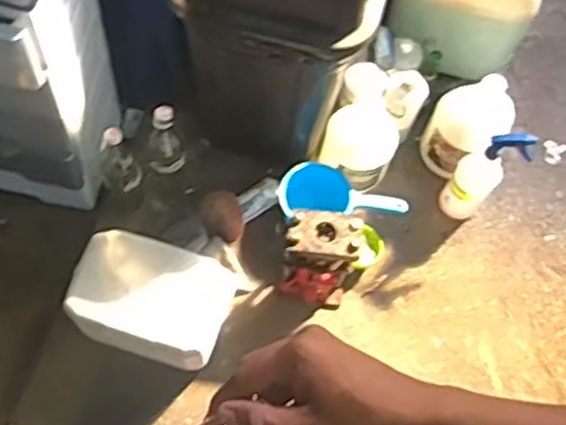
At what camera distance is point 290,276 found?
5.074 feet

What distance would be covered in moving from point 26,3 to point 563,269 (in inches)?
48.11

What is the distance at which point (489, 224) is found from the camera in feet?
5.346

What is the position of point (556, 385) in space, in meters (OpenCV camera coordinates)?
(0.543, 0.345, 1.495)

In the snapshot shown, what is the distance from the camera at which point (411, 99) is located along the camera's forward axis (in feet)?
5.062

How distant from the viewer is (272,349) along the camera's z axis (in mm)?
479

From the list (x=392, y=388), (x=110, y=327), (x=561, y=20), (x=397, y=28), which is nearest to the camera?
(x=392, y=388)

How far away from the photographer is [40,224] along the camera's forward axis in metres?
1.558

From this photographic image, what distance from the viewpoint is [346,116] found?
1552mm

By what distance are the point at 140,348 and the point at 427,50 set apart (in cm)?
91.2

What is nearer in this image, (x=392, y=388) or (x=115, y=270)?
(x=392, y=388)

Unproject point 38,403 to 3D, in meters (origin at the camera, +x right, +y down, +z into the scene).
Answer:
(-0.485, 0.375, 1.396)

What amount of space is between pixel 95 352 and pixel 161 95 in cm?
58.1

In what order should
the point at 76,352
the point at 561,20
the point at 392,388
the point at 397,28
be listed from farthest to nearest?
1. the point at 561,20
2. the point at 397,28
3. the point at 76,352
4. the point at 392,388

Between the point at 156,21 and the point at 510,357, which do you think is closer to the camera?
the point at 156,21

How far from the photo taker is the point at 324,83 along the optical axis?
1.397m

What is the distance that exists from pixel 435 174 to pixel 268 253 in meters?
0.424

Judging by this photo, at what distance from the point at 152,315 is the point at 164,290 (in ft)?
0.168

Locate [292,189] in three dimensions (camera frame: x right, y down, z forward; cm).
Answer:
(1.5, -4.9, 153.0)

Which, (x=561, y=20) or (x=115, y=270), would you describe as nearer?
(x=115, y=270)

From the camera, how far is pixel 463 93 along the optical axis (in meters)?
1.492

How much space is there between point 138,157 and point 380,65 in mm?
572

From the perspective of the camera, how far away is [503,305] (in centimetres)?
156.6
